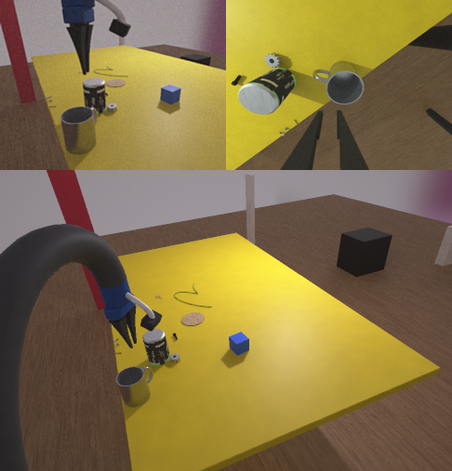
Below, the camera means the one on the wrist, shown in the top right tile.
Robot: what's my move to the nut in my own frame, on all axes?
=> It needs 183 mm left, 238 mm down and 175 mm forward.
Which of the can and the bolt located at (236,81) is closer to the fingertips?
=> The can is closer.
